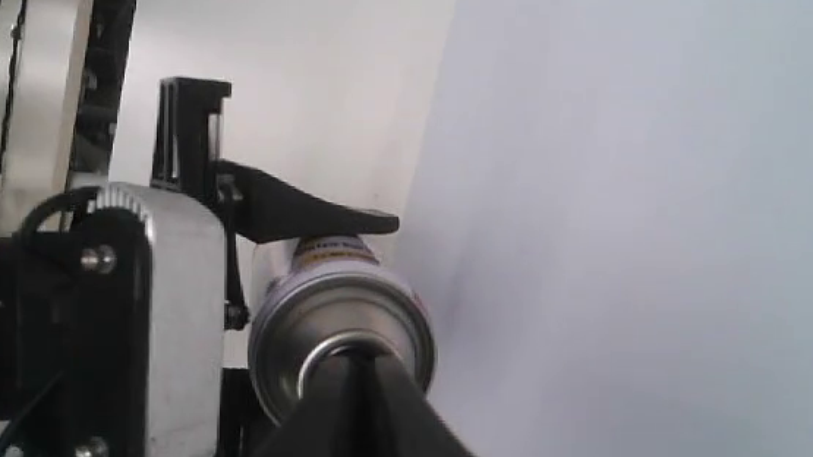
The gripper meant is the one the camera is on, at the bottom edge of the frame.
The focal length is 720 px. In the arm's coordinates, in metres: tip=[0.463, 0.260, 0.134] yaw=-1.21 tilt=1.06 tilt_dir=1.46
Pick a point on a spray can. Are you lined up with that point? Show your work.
Spray can: at (327, 301)
Spot straight below the gripper: (804, 392)
Gap right in the image ≈ -0.100 m
Gap up in the image ≈ 0.023 m
Image right, in the arm's axes = (cos(yaw), sin(yaw)) = (cos(-1.21), sin(-1.21)) = (0.353, -0.936)
Image up, in the arm's axes = (-sin(yaw), cos(yaw)) = (0.936, 0.353)
Move = gap right · image right + gap up · image up = -0.100 · (0.353, -0.936) + 0.023 · (0.936, 0.353) = (-0.014, 0.102) m
Target = tip + move = (0.463, 0.260) + (-0.014, 0.102) = (0.449, 0.362) m
Distance to move = √((-0.014)² + 0.102²) = 0.103 m
Lined up (within 0.02 m)? 0.103 ≥ 0.02, so no
